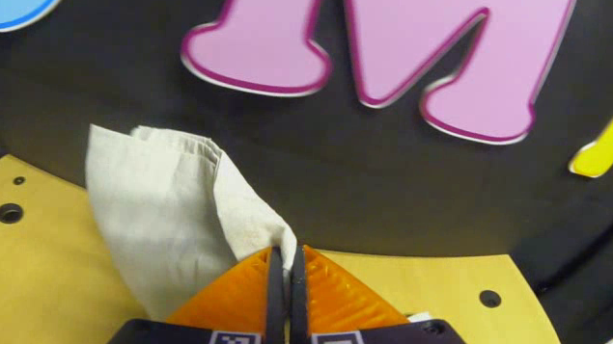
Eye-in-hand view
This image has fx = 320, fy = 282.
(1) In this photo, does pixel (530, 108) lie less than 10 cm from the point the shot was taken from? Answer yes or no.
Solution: no
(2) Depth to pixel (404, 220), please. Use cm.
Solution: 38.3 cm
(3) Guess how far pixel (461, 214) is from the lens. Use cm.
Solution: 38.4 cm
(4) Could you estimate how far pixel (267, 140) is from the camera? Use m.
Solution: 0.279 m
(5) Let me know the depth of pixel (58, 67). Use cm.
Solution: 21.3 cm
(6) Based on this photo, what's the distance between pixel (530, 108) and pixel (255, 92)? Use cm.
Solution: 27.9 cm
